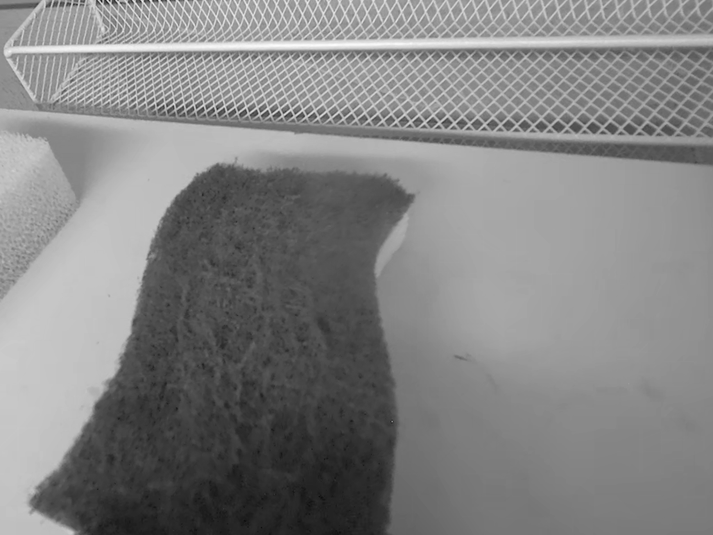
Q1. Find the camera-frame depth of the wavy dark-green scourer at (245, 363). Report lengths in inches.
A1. 4.0 inches.

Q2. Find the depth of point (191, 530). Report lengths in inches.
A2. 3.2 inches.

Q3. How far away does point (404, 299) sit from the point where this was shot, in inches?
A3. 5.7 inches.

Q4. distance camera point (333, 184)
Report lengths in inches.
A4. 5.6 inches.

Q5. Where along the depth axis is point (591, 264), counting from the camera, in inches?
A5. 6.2 inches.

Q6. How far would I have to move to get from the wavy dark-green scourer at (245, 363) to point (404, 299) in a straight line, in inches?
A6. 2.3 inches.

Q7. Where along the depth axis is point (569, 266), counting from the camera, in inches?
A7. 6.1 inches.

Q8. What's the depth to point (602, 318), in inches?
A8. 5.7 inches.

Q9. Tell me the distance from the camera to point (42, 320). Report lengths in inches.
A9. 5.3 inches.

